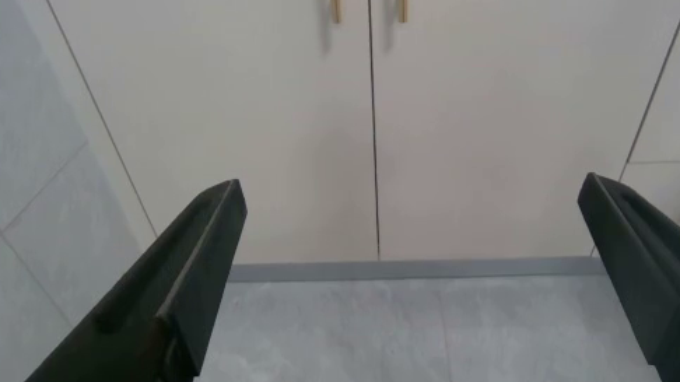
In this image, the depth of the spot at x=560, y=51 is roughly 61.0 cm.
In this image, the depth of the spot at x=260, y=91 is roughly 67.4 cm.
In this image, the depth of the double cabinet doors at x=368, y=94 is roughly 67.0 cm.
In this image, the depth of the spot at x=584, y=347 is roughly 82.3 cm.
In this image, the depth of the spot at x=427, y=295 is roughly 95.3 cm.
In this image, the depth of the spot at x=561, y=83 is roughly 63.9 cm.
